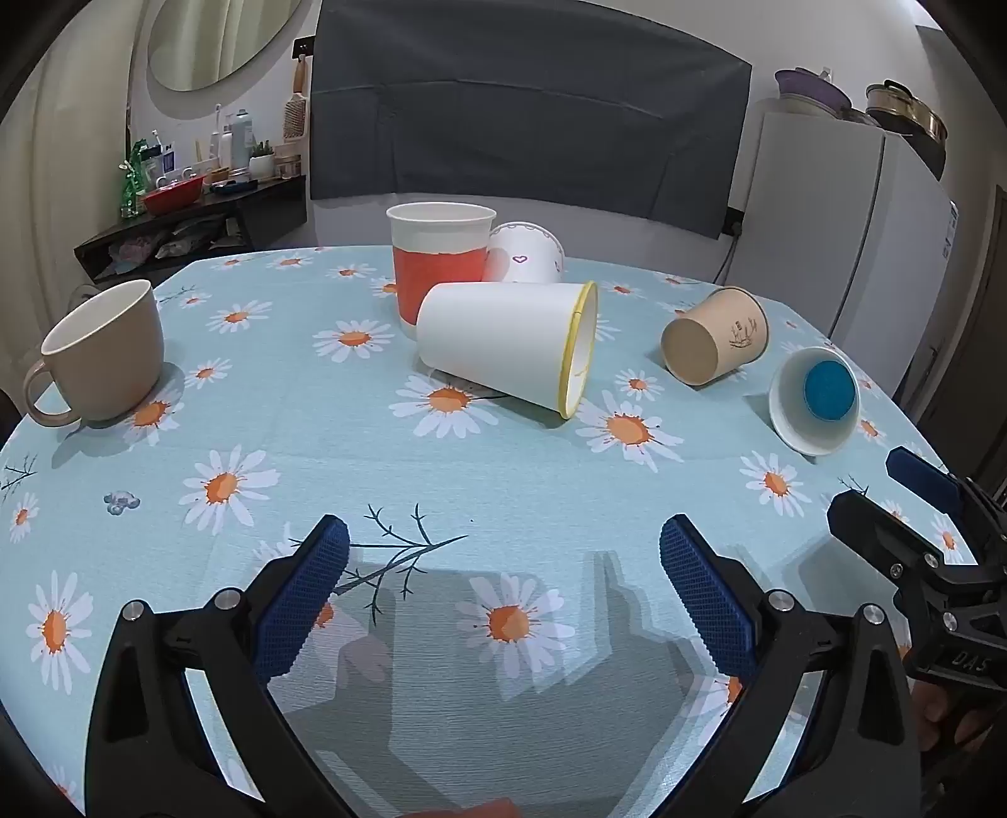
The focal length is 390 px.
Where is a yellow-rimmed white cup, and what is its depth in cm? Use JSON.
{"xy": [519, 339], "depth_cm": 18.5}
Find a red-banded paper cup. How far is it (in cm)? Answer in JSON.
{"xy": [438, 240], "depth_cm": 21.5}
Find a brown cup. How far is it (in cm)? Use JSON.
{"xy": [725, 330], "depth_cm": 24.0}
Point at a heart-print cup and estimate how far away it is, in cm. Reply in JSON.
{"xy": [526, 251], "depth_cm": 26.5}
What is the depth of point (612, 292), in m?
0.404
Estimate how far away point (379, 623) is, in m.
0.117
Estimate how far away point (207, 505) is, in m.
0.138
